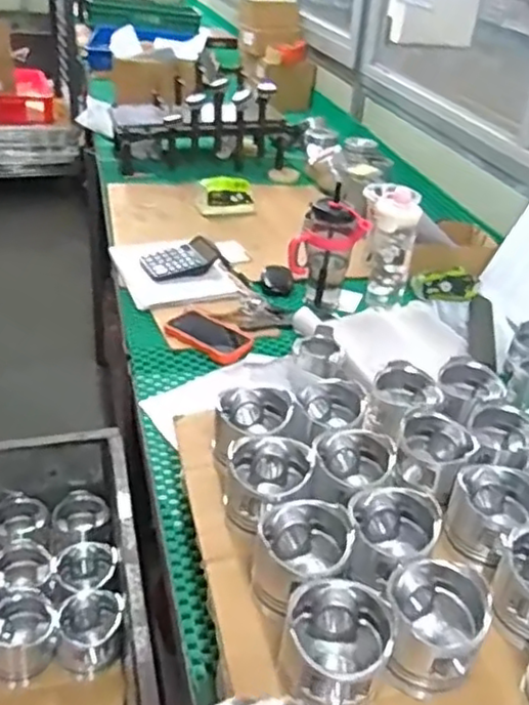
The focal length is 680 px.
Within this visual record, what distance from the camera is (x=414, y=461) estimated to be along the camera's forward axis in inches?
31.96

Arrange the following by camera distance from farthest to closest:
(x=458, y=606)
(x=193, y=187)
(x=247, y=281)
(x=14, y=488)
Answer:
(x=193, y=187) > (x=247, y=281) > (x=14, y=488) > (x=458, y=606)

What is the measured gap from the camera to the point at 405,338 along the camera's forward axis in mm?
1342

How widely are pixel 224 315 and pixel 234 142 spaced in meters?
1.098

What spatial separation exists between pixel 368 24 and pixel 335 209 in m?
1.467

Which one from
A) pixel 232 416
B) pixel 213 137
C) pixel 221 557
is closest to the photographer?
pixel 221 557

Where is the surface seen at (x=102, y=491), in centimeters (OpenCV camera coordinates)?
(-28.9, 24.7, 125.1)

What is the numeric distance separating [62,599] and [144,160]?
145.0 cm

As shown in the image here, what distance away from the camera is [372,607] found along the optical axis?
0.630m

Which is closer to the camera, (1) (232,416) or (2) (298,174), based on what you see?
(1) (232,416)

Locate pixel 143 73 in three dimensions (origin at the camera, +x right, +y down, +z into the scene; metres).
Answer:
(-0.489, -1.130, 2.734)

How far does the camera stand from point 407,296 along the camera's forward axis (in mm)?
1498

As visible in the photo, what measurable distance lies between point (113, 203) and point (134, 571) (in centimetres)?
113.3

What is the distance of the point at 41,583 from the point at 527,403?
0.858 meters

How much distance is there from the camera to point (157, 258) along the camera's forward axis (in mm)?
1491

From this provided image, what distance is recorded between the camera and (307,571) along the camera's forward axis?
65.8cm

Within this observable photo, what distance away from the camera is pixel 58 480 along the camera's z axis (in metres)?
1.220

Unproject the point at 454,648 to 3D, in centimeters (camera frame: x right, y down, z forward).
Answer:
(16.6, 25.7, 60.5)

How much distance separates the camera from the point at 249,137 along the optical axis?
2.265m

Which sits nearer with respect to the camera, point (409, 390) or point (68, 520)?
point (409, 390)

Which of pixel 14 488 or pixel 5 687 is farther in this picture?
pixel 14 488

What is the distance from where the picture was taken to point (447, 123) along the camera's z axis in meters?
2.256

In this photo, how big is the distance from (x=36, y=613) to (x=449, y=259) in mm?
1132
